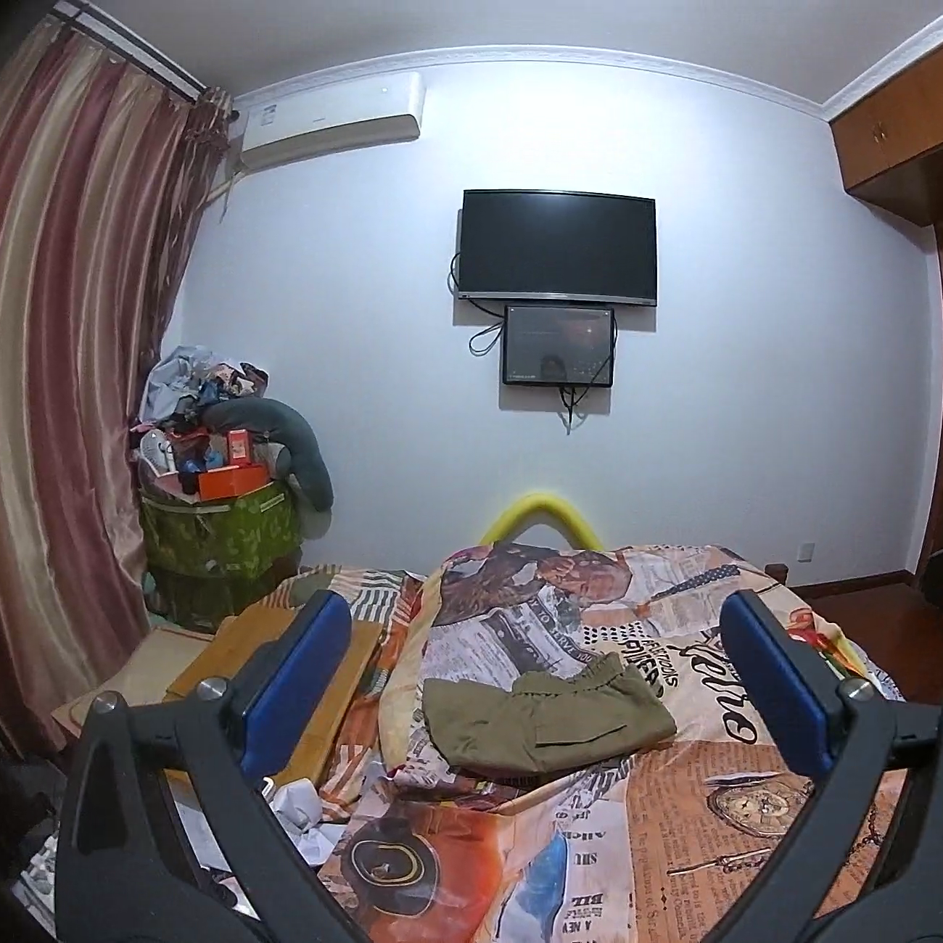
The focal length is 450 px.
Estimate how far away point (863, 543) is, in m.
1.876
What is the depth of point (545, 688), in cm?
60.4
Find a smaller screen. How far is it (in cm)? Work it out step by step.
Location: (559, 345)
Edges: (503, 344), (613, 347)
Size in the image = sqrt((613 - 503)**2 + (347 - 344)**2) = 110 px
True size ~ 39.8 cm
Depth = focal length * true size / size in the image = 450 * 39.8 / 110 = 162.8 cm
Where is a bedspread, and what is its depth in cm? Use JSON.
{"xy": [715, 820], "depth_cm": 32.3}
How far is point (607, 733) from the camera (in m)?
0.488
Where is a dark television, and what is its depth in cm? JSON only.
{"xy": [559, 244], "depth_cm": 149.1}
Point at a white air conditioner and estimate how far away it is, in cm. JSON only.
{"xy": [331, 120], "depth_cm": 127.1}
